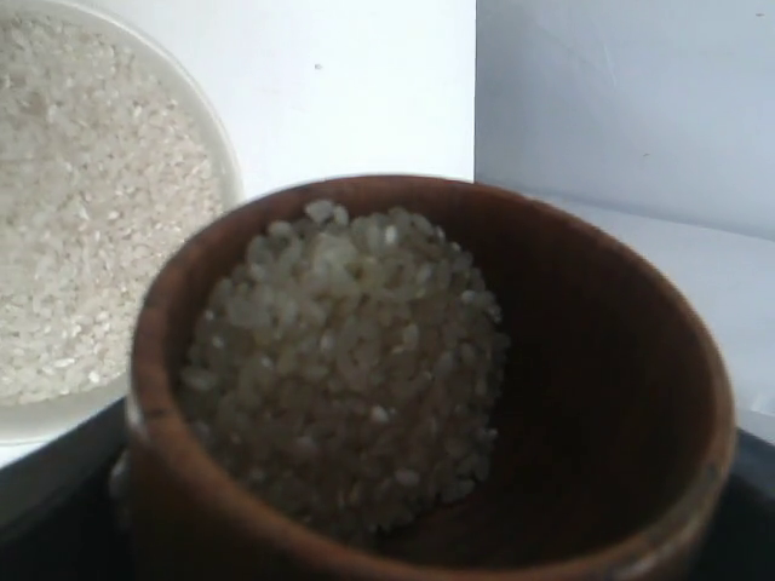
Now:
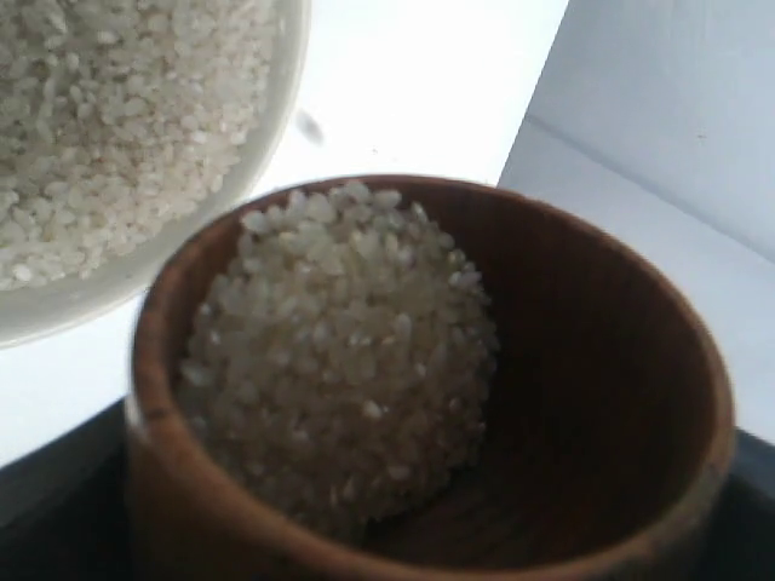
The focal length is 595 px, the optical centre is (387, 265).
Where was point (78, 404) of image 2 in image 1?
hidden
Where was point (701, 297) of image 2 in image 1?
[708, 291]
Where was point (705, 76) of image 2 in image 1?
[631, 107]
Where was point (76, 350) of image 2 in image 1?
hidden
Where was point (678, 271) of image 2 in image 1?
[678, 275]
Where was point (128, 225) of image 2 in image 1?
hidden
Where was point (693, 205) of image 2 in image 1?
[668, 214]
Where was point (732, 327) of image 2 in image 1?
[745, 309]
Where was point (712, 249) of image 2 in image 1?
[701, 246]
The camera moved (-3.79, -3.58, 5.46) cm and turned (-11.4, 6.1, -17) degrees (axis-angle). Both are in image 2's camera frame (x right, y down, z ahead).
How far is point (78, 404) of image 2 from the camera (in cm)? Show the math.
Match in image 1: hidden, so can't triangulate
Depth by eye ≈ 22.1 cm
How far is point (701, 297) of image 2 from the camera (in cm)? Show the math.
Match in image 1: (708, 291)
Lens distortion: small
Corrected for the turn = (708, 291) rotated by (11.4, -6.1, 17) degrees = (627, 255)
Disparity in x = 627 − 701 = -74 px
Pixels from centre = 627 − 387 = 240 px
Depth = (focal length × move right − pixels from centre × move ahead) ÷ disparity = (595 × (-3.79) − 240 × 5.46) ÷ (-74) = (-2255.05 − 1310.4) ÷ (-74) = -3565.45 ÷ (-74) = 48.2 cm
